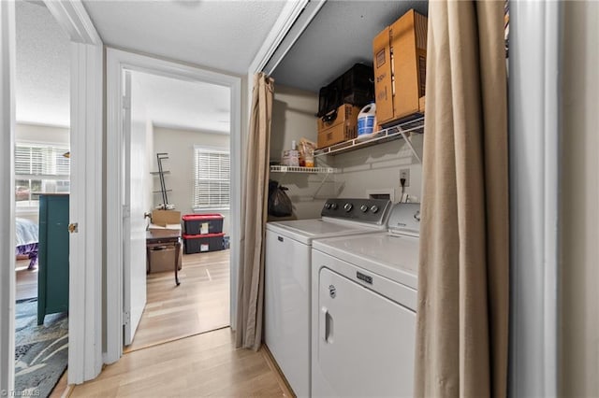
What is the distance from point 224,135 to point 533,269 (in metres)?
5.25

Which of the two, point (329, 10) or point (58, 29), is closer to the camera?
point (329, 10)

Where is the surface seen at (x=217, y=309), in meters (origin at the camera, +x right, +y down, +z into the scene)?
(-0.82, 1.11, 2.32)

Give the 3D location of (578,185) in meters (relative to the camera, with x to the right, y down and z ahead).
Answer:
(0.46, -0.02, 0.38)

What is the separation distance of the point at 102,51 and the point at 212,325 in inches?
87.8

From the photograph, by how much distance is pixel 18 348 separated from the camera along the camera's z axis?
1677 millimetres

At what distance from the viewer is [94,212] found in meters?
1.47

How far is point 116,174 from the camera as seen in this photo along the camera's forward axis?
1588 mm

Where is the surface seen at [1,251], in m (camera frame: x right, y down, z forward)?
(-0.84, 0.15, 0.65)

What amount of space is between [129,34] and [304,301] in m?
1.96

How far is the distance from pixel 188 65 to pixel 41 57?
152 cm

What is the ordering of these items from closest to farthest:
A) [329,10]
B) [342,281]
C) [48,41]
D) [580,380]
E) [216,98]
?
[580,380] → [342,281] → [329,10] → [48,41] → [216,98]

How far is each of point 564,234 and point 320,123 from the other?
1855 millimetres

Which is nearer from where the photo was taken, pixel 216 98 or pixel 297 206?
pixel 297 206

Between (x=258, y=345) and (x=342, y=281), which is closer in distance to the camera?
(x=342, y=281)

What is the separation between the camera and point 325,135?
199cm

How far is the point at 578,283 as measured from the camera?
0.38 meters

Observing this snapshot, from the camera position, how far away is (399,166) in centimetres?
161

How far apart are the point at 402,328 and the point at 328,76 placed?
6.11ft

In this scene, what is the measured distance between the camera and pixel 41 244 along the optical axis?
1.89m

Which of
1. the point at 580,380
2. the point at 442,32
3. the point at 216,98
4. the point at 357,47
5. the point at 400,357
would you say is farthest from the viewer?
the point at 216,98

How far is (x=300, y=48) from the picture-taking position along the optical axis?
5.24ft

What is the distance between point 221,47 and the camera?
1615 mm
